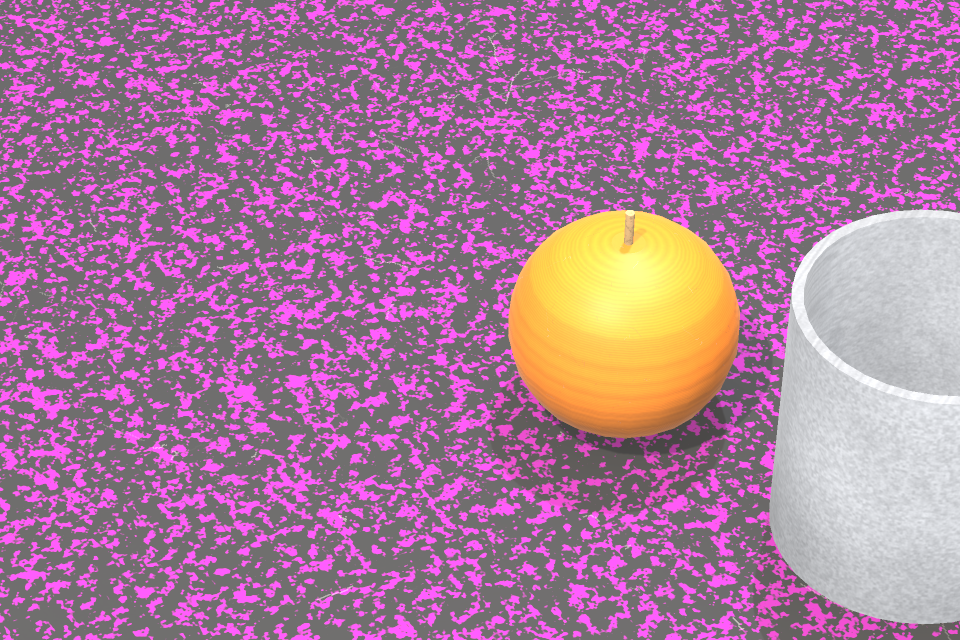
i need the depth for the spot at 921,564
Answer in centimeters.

79.9 centimetres

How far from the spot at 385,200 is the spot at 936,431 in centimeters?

23.0 centimetres

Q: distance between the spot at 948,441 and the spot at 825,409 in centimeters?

3.2 centimetres

